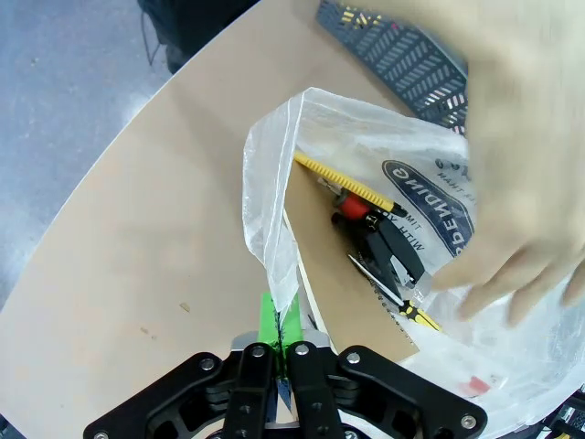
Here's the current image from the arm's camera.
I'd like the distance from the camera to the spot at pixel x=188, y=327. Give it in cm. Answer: 36.0 cm
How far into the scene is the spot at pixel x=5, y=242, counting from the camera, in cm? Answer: 107.6 cm
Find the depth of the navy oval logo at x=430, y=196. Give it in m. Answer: 0.302 m
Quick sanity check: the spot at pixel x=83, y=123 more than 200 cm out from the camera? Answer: no
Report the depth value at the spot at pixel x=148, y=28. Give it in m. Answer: 1.148 m
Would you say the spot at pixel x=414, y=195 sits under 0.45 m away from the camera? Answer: yes
